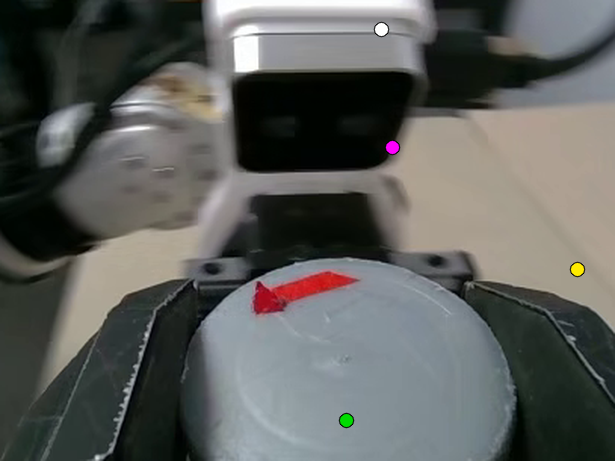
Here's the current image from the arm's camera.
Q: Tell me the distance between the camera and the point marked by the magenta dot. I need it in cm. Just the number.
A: 15.8
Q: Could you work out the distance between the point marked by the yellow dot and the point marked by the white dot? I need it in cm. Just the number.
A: 38.7
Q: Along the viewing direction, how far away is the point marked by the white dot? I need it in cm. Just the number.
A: 13.1
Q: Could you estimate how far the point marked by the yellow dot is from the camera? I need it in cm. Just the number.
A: 46.0
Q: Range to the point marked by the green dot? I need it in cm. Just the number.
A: 7.7
